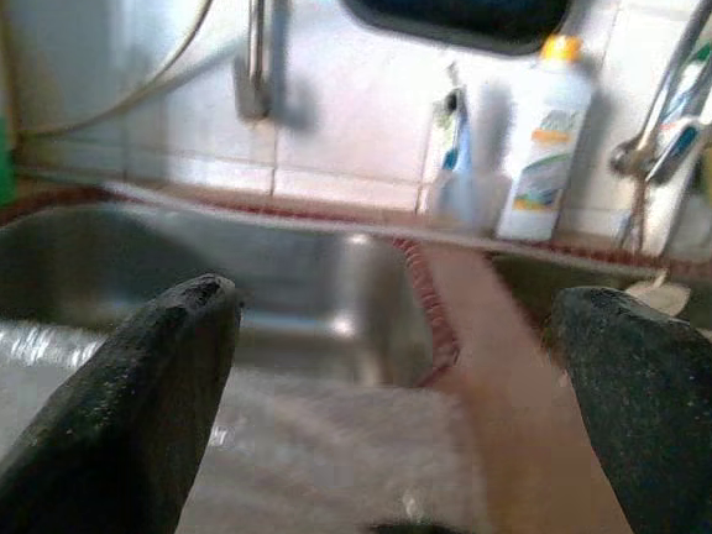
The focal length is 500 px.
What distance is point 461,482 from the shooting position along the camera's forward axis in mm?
210

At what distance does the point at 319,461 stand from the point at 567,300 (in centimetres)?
14.1

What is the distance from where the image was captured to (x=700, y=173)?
0.578 metres

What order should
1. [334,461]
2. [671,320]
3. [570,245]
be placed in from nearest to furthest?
[671,320], [334,461], [570,245]

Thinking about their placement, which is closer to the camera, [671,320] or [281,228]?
[671,320]

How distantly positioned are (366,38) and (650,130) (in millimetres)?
362

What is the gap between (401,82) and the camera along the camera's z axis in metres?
0.602

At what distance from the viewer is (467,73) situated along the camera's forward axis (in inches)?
23.63

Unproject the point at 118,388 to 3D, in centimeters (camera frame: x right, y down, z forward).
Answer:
(-2.9, 1.5, 6.1)

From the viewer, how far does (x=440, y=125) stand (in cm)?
53.5

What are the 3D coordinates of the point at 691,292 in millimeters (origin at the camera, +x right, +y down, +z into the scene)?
(414, 31, 611)

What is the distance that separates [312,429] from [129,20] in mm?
555

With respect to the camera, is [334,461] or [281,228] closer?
[334,461]

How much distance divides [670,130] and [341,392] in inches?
21.90

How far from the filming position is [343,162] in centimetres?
63.6

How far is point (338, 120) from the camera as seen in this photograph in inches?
24.29

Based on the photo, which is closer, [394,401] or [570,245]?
[394,401]

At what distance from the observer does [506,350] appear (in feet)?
1.157

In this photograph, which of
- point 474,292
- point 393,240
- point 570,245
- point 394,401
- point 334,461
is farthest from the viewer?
point 570,245

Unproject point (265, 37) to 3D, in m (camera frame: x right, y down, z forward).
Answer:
(-0.106, -0.267, 0.572)

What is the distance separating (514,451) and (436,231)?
33.4 cm

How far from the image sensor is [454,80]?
50.2cm

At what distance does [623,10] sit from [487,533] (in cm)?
61.8
